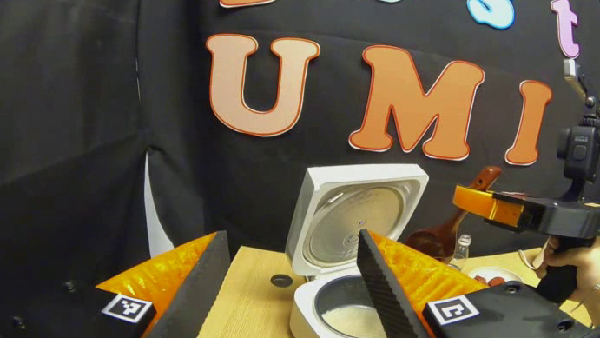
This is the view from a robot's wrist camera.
measured depth of the spot at pixel (312, 196): 373 millimetres
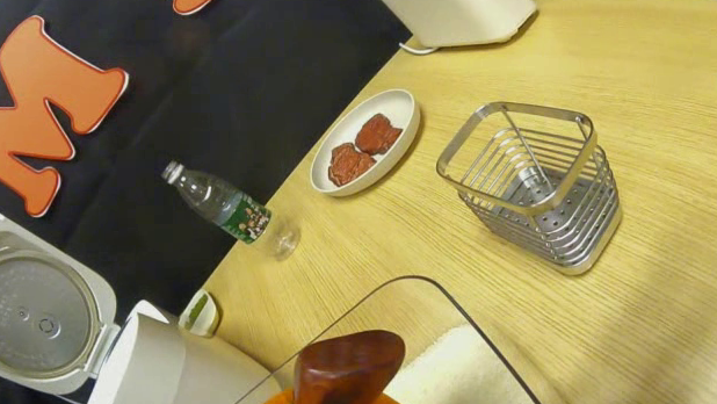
measured depth of the rice cooker at pixel (149, 402): 194 millimetres
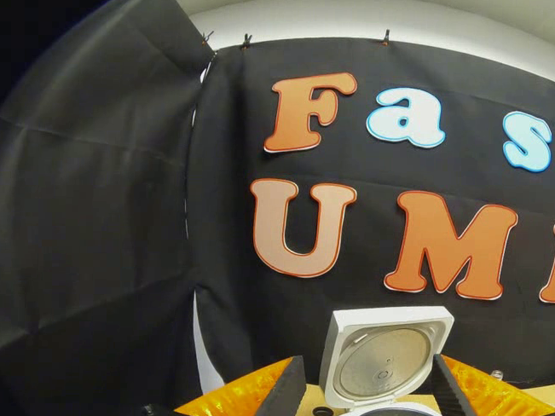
measured depth of the spot at pixel (351, 415): 350 millimetres
